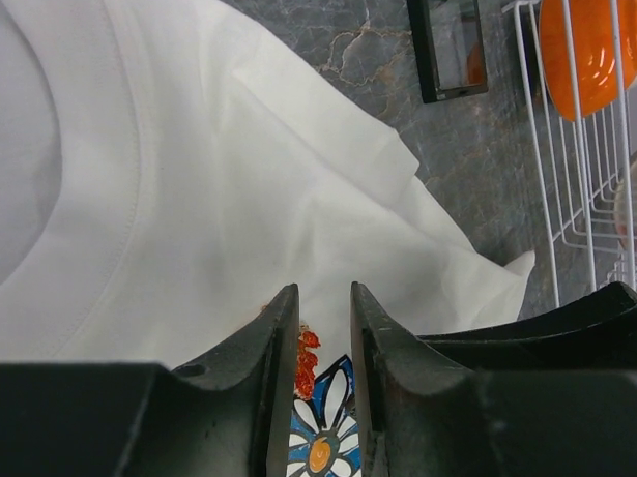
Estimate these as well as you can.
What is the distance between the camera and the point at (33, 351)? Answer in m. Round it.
Roughly 0.12 metres from the viewpoint.

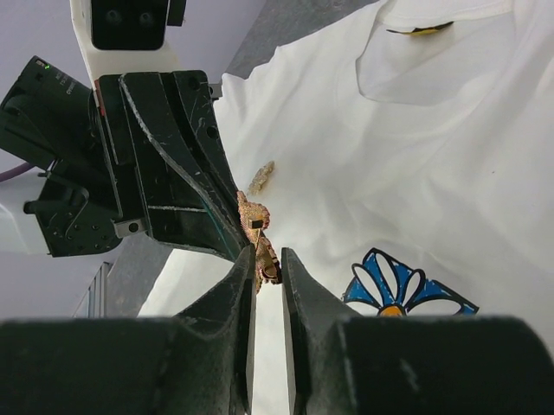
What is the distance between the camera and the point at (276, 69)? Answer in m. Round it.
Roughly 0.44 metres from the viewpoint.

